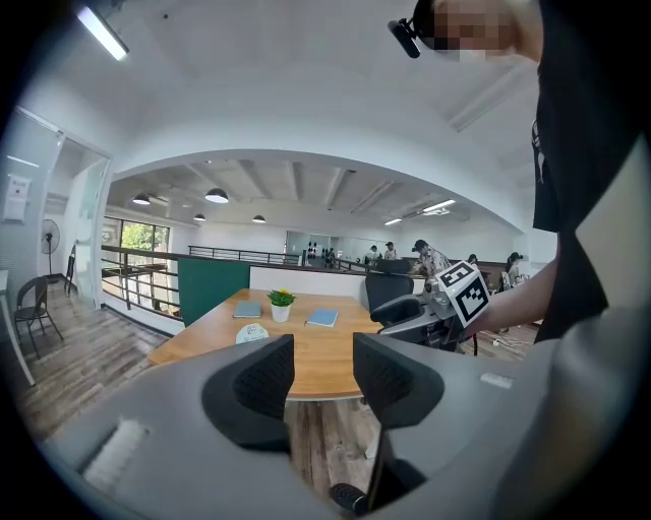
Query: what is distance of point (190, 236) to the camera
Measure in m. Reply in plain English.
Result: Point (190, 236) has a depth from the camera of 5.08 meters.
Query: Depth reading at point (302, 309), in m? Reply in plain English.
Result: Along the camera's viewing axis, point (302, 309) is 0.98 meters out.
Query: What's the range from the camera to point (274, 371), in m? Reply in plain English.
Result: The image puts point (274, 371) at a depth of 0.08 meters.
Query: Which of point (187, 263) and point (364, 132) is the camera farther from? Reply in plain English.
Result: Between point (187, 263) and point (364, 132), the object deeper in the scene is point (364, 132).
